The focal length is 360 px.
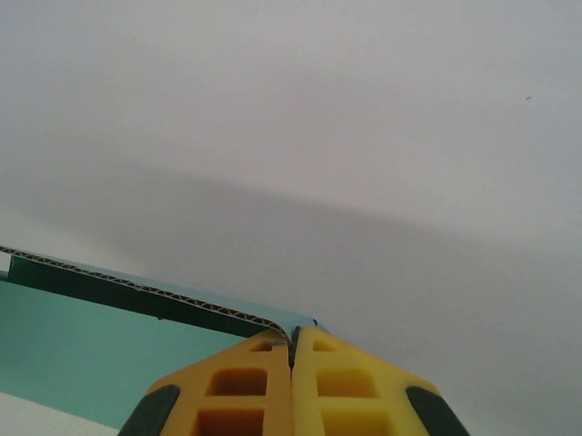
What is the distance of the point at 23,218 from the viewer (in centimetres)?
30.2

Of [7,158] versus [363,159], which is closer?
[363,159]

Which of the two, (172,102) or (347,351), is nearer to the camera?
(347,351)

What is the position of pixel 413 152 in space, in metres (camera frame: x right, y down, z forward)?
(0.088, -0.048, 0.258)

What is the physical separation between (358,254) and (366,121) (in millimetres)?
111

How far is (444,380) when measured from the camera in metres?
0.193

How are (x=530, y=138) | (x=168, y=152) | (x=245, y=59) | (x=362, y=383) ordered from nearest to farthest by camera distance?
(x=362, y=383)
(x=530, y=138)
(x=168, y=152)
(x=245, y=59)

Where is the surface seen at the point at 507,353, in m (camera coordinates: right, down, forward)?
(0.118, 0.075, 0.192)

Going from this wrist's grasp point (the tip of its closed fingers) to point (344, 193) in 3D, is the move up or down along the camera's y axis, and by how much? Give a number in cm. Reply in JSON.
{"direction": "up", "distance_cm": 5.3}

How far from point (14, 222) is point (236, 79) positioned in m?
0.231

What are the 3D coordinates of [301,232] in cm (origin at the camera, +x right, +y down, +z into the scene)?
(0.6, 1.0, 24.8)

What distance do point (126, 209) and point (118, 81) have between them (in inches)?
6.18

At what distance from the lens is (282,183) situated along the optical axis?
26.7 centimetres

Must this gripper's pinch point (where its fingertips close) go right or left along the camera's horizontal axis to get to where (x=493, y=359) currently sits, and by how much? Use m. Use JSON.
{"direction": "right", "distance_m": 0.109}

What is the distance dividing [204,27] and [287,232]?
258mm

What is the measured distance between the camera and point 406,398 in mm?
60

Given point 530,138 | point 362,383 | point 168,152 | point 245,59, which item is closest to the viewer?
point 362,383

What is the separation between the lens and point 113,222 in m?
0.281

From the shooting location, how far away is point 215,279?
24.4cm

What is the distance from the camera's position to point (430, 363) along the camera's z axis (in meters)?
0.197

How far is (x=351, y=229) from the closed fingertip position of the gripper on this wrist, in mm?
155

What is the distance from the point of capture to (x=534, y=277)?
8.14 inches

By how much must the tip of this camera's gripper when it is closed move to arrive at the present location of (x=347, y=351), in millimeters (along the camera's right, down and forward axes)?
(11, -6, -15)

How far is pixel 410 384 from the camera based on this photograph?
6.5cm

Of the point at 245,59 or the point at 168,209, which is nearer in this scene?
the point at 168,209

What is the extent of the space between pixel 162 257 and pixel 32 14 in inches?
16.46

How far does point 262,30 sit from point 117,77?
0.509 ft
